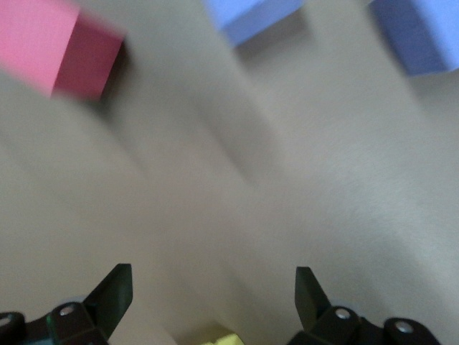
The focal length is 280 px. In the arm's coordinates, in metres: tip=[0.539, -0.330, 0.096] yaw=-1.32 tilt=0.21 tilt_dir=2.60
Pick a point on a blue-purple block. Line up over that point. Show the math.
Blue-purple block: at (241, 18)
Going straight down, the gripper lands at: (237, 216)
Error right in the image ≈ 0.012 m
Error up in the image ≈ 0.153 m
Image right, in the arm's axes = (cos(yaw), sin(yaw)) = (cos(-1.32), sin(-1.32)) = (0.248, -0.969)
Image up, in the arm's axes = (-sin(yaw), cos(yaw)) = (0.969, 0.248)
Move = error right × image right + error up × image up = 0.012 × (0.248, -0.969) + 0.153 × (0.969, 0.248) = (0.151, 0.026) m
New position = tip + move = (0.539, -0.330) + (0.151, 0.026) = (0.690, -0.304) m
Length of the move = √(0.151² + 0.026²) = 0.153 m
Lined up already (within 0.02 m)? 0.153 ≥ 0.02, so no
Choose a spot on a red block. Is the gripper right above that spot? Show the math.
Red block: at (58, 48)
Going straight down, the gripper lands at: (237, 216)
Error right in the image ≈ -0.112 m
Error up in the image ≈ 0.141 m
Image right, in the arm's axes = (cos(yaw), sin(yaw)) = (cos(-1.32), sin(-1.32)) = (0.248, -0.969)
Image up, in the arm's axes = (-sin(yaw), cos(yaw)) = (0.969, 0.248)
Move = error right × image right + error up × image up = -0.112 × (0.248, -0.969) + 0.141 × (0.969, 0.248) = (0.109, 0.143) m
New position = tip + move = (0.539, -0.330) + (0.109, 0.143) = (0.648, -0.187) m
Length of the move = √(0.109² + 0.143²) = 0.180 m
Lined up (within 0.02 m)? 0.180 ≥ 0.02, so no
